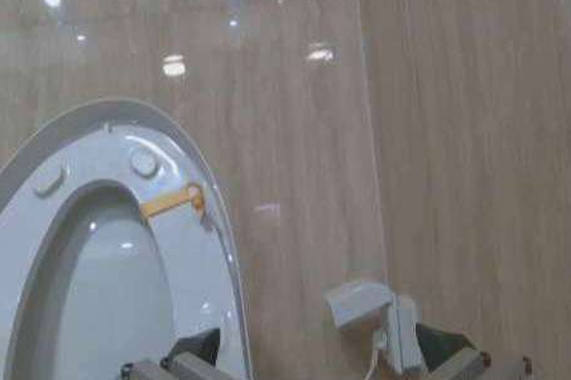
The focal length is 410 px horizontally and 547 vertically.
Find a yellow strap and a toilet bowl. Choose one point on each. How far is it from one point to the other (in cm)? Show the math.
Yellow strap: at (192, 195), depth ≈ 55.3 cm
Toilet bowl: at (94, 258), depth ≈ 57.5 cm
Offset in the image plane ≈ 16.0 cm
Depth offset = 57.5 − 55.3 = 2.2 cm
Distance = √(offset in the image plane² + depth offset²) = √(16.0² + 2.2²) = 16.2 cm
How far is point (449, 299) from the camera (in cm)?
62.8
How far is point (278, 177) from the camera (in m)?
0.86
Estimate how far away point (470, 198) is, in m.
0.54
